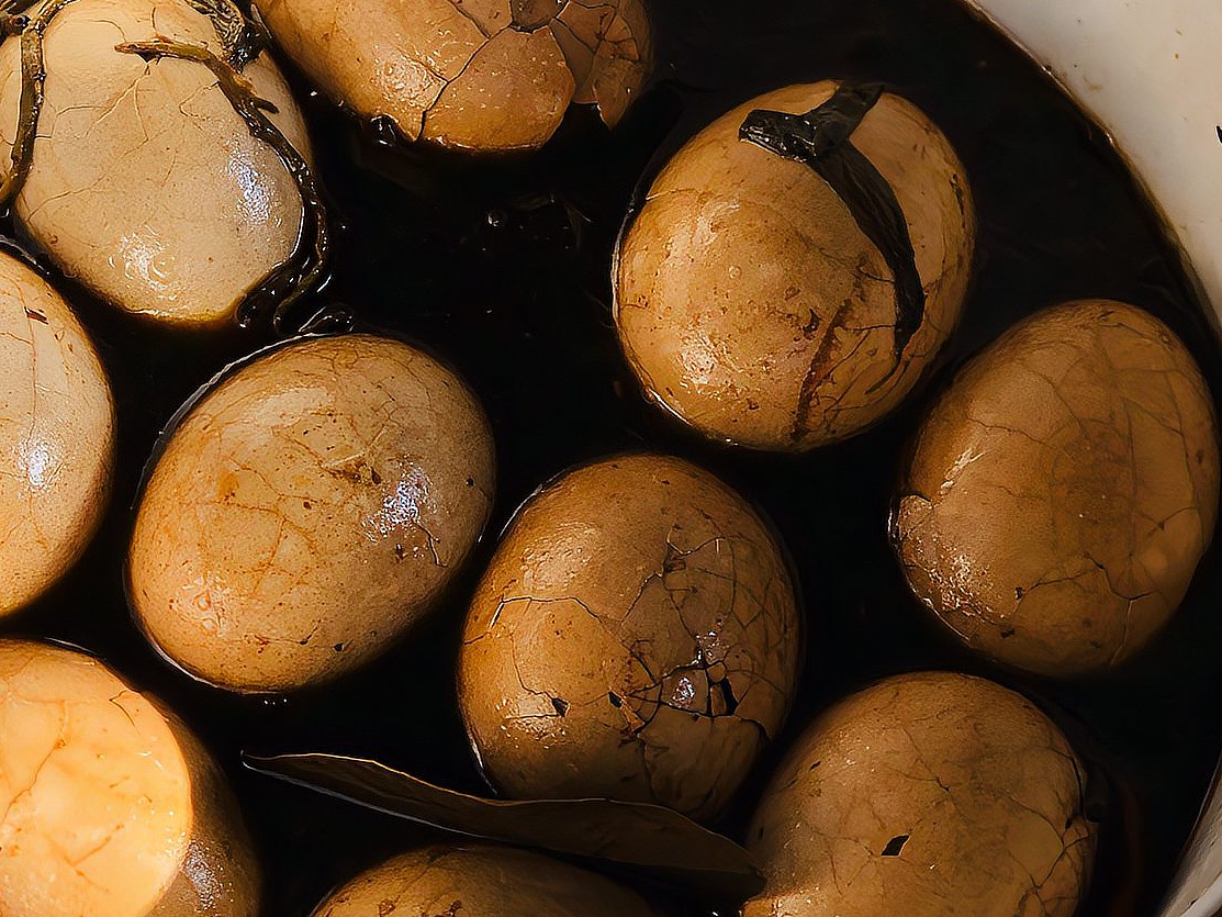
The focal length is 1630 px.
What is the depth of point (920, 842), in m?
0.199
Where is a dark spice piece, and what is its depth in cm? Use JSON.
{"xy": [534, 822], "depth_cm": 20.3}
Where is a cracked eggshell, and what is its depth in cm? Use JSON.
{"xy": [54, 824], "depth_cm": 20.0}
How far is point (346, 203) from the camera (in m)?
0.243
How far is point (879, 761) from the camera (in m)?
0.204
